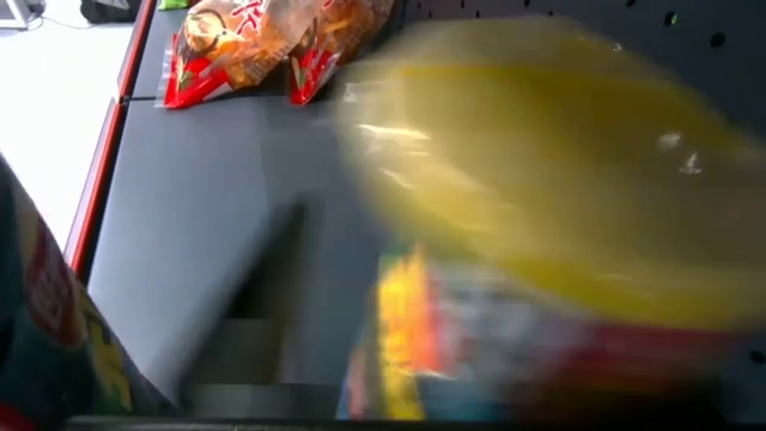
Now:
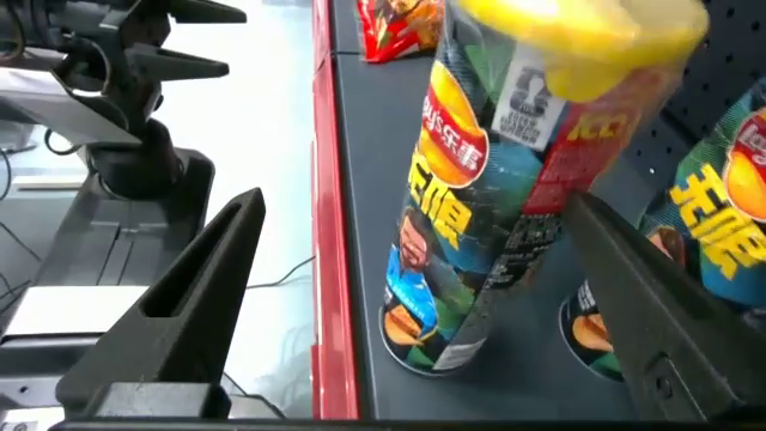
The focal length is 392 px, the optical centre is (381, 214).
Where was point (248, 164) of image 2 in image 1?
hidden
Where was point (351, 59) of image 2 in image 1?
[145, 106]
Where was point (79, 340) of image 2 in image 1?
out of view
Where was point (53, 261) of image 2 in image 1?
out of view
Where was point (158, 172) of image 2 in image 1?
out of view
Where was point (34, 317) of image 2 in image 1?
out of view
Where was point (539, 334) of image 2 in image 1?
out of view
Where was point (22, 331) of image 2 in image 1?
out of view
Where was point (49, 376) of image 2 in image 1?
out of view
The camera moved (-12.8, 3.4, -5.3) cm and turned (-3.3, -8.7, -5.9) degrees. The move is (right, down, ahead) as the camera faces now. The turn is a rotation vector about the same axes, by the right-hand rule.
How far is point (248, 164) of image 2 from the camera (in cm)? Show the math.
Match in image 1: hidden, so can't triangulate
Depth ≈ 155.2 cm
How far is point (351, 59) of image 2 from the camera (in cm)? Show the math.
Match in image 1: (145, 106)
Lens distortion: small
Without the rotation = (145, 106) rotated by (3.3, 8.7, 5.9) degrees = (229, 71)
Shift in x = 229 − 351 = -122 px
Pixels from centre = 229 − 381 = -152 px
Depth = (focal length × move right − pixels from centre × move ahead) / shift = (392 × (-12.8) − (-152) × (-5.3)) / (-122) = (-5017.6 − 805.6) / (-122) = -5823.2 / (-122) = 47.7 cm
